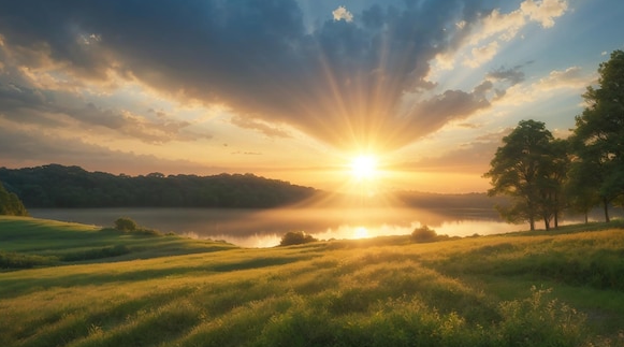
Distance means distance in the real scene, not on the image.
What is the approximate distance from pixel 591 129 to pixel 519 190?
18715 millimetres

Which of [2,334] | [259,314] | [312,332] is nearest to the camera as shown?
[312,332]

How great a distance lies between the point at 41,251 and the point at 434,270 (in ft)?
164

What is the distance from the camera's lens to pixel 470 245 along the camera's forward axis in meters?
25.5

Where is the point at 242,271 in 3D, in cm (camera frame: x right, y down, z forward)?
(-474, 664, 2570)

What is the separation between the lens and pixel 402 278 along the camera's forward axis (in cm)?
1428

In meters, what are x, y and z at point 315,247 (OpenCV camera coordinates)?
(0.38, 8.56, 43.55)

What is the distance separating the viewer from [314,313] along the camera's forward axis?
35.5 ft

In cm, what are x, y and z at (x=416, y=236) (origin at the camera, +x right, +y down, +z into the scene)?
(1437, 873, 5171)

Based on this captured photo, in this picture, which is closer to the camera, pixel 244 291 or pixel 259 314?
pixel 259 314

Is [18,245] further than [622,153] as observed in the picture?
Yes

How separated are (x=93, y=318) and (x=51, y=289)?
12084 mm

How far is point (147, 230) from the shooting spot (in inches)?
2836

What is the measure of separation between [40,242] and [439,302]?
61415mm

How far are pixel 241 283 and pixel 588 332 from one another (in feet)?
43.5

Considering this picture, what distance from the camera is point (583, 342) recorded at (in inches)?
321

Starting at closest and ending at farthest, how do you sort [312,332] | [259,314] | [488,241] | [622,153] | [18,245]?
[312,332] → [259,314] → [488,241] → [622,153] → [18,245]

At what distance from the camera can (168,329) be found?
12464 millimetres

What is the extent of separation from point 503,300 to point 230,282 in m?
11.9

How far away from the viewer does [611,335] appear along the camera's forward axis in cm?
990

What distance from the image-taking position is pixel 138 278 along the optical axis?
86.0 feet

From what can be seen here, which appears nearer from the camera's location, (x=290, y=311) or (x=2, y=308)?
(x=290, y=311)

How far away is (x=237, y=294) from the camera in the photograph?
1533 centimetres
